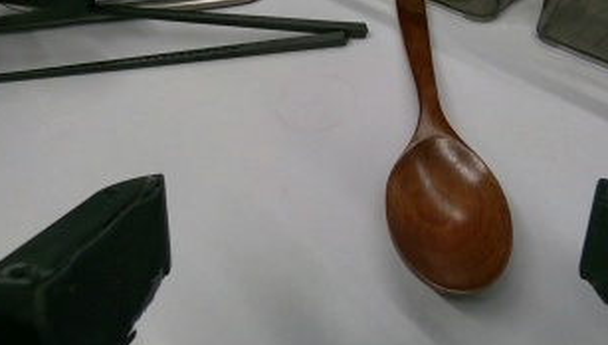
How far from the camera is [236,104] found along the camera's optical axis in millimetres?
212

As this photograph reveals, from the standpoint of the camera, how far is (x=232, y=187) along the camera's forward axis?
0.592 feet

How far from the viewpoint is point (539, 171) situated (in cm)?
15.8

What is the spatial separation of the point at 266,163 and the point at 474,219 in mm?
88

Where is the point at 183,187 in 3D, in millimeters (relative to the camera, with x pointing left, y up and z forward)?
(51, -6, 186)

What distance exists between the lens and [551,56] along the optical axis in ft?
0.641

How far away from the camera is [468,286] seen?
0.128 metres

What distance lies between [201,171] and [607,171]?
6.33 inches

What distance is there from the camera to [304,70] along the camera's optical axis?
0.218 meters

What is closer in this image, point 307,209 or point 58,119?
point 307,209

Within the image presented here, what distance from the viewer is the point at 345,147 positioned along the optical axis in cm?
18.1

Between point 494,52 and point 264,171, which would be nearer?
point 264,171

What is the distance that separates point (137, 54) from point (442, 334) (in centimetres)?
22.2

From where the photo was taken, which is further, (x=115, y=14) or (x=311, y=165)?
(x=115, y=14)

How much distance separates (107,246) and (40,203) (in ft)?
0.515

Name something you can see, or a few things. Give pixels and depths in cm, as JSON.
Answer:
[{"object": "wooden spoon", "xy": [444, 187], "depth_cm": 14.4}]

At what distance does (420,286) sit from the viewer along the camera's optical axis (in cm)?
13.9

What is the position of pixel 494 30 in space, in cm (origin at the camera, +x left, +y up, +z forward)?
(-9.8, 7.3, 21.4)
